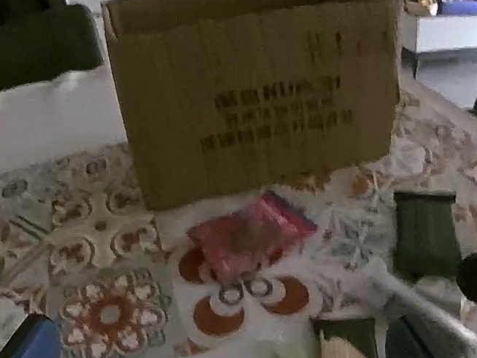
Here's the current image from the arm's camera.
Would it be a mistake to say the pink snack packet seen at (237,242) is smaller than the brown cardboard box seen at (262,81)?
No
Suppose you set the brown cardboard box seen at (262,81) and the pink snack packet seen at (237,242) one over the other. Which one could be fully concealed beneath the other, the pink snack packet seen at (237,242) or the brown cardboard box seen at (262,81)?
The pink snack packet
